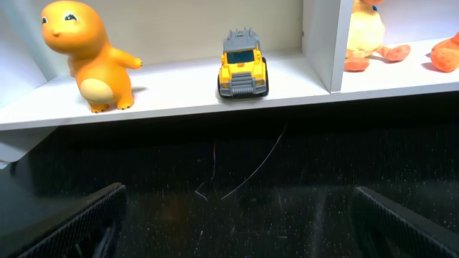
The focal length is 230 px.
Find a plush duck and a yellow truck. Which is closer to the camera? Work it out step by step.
Plush duck: at (366, 29), depth ≈ 30.8 cm
Yellow truck: at (242, 64), depth ≈ 27.0 cm
Compare the depths: 27.0 < 30.8
Closer: yellow truck
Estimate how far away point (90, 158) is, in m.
0.406
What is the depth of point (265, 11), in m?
0.411
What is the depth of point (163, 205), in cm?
29.5
